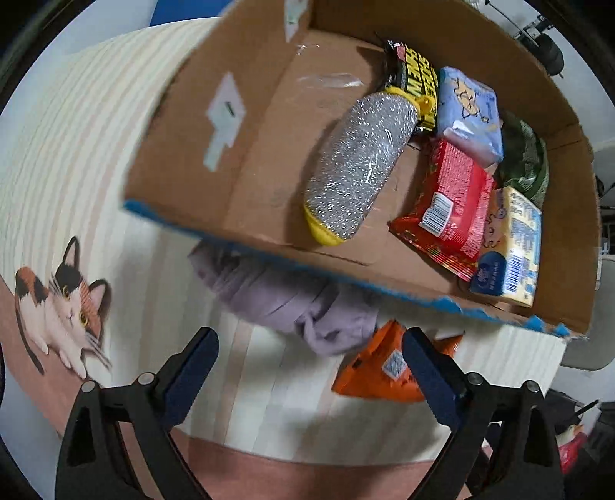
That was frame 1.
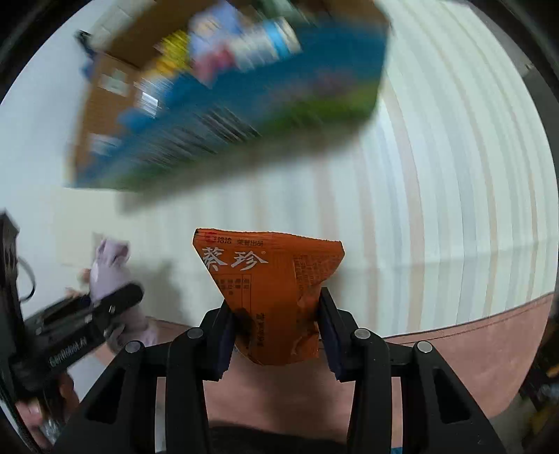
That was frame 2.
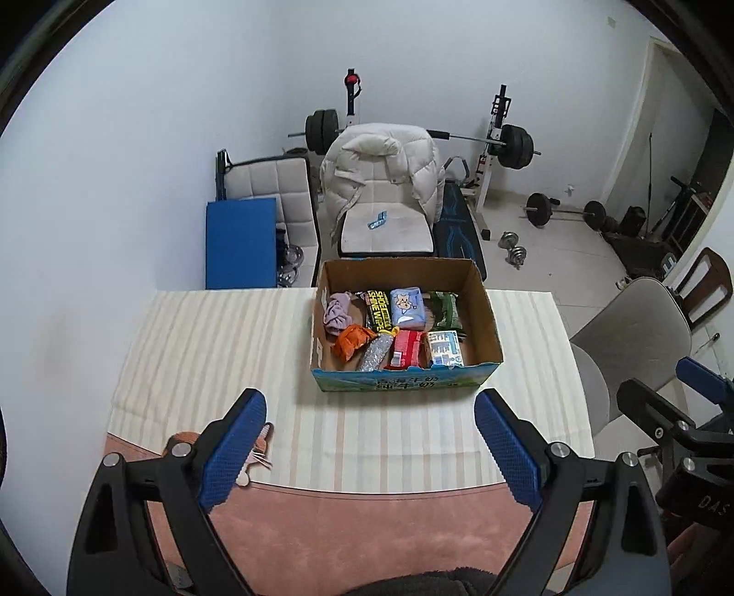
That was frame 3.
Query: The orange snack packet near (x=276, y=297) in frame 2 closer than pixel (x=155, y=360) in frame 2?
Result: No
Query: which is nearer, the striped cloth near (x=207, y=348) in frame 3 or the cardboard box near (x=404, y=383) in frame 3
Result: The cardboard box
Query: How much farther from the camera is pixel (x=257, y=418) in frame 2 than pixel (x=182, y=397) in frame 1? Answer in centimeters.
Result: 15.6 cm
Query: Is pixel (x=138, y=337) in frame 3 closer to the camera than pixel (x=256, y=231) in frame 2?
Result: No
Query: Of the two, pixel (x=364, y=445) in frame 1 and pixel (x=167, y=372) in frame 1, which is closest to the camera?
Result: Pixel (x=167, y=372) in frame 1
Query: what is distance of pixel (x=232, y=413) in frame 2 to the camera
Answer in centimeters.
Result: 24.0 cm
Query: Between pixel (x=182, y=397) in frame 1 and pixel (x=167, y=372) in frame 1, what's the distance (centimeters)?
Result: 1.1 cm
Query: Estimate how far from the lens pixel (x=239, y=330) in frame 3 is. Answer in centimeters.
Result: 63.3 cm
